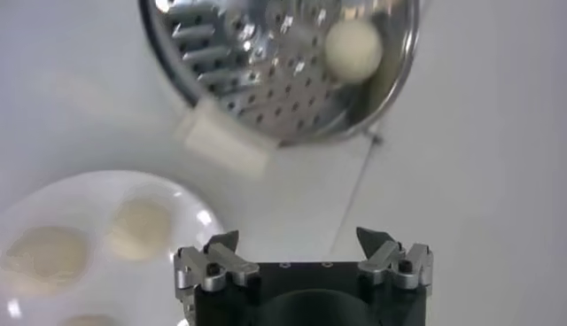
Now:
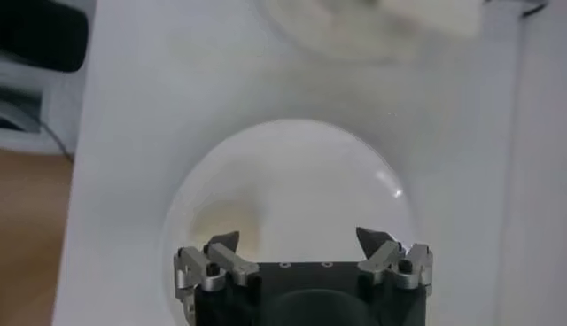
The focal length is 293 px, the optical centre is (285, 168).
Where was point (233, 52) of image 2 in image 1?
[114, 98]
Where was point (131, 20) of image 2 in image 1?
[16, 39]
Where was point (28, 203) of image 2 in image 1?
out of view
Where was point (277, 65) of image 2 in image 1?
[154, 119]
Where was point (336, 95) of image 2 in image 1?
[200, 158]
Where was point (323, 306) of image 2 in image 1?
on the gripper
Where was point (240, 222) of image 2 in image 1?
[71, 247]
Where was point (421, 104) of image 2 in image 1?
[273, 183]
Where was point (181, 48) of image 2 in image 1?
[62, 79]
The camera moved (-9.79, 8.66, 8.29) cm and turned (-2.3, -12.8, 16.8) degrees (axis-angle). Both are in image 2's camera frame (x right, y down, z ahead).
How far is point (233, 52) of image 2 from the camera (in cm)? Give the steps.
Match in image 1: (114, 98)
Lens distortion: small
Without the rotation = (114, 98) rotated by (2.3, 12.8, -16.8) degrees = (178, 132)
Shift in y = 132 - 52 = 80 px
Pixels from centre = 132 - 168 = -36 px
Depth = (focal length · move down - pixels from centre · move ahead) / shift = (293 · 8.66 - (-36) · 8.29) / 80 = (2537.38 - (-298.44)) / 80 = 2835.82 / 80 = 35.4 cm
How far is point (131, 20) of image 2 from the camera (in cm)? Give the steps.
Match in image 1: (16, 39)
Lens distortion: small
Without the rotation = (16, 39) rotated by (2.3, 12.8, -16.8) degrees = (93, 110)
Shift in y = 110 - 20 = 90 px
Pixels from centre = 110 - 168 = -58 px
Depth = (focal length · move down - pixels from centre · move ahead) / shift = (293 · 8.66 - (-58) · 8.29) / 90 = (2537.38 - (-480.82)) / 90 = 3018.2 / 90 = 33.5 cm
